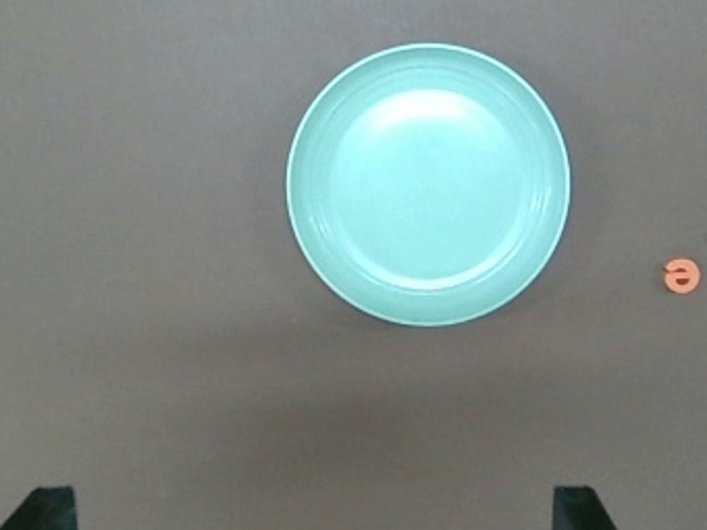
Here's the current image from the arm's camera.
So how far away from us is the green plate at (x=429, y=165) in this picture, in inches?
22.7 in.
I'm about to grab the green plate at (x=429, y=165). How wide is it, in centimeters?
19.5 cm.
